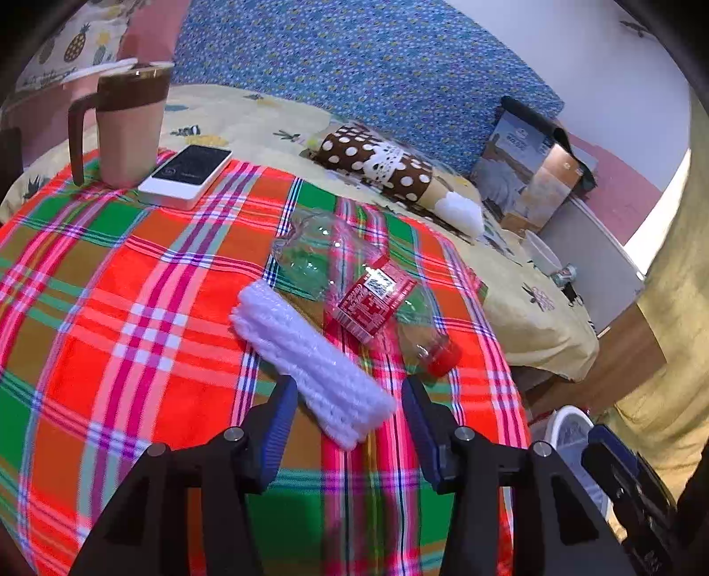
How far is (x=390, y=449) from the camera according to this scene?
0.16 meters

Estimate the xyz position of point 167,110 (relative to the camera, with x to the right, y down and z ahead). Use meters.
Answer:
(-0.574, -0.621, 0.523)

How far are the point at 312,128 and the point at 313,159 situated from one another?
31.4cm

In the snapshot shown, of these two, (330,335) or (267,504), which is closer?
(267,504)

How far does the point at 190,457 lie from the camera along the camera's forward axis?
6.1cm

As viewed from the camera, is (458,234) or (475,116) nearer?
(458,234)

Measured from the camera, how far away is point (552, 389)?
0.95 meters

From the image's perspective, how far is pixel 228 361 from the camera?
150mm

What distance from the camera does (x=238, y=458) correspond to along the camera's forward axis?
0.07 m

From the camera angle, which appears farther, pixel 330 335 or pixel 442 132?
pixel 442 132

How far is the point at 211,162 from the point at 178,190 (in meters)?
0.07

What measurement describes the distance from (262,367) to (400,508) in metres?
0.12

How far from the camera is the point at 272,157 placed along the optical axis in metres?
0.53

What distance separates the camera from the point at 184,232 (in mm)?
191

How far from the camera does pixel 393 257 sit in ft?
0.93

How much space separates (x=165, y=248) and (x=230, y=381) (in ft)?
0.40

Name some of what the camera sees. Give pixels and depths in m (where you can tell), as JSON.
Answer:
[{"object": "white foam net sleeve", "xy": [310, 350]}, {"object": "crushed clear bottle", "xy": [368, 301]}, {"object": "plaid blanket", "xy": [133, 310], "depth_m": 0.135}, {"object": "white phone-like slab", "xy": [186, 175], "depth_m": 0.225}, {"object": "lidded mug", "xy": [129, 133]}]

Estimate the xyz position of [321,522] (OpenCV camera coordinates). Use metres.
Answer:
(-0.016, 0.113, 0.114)
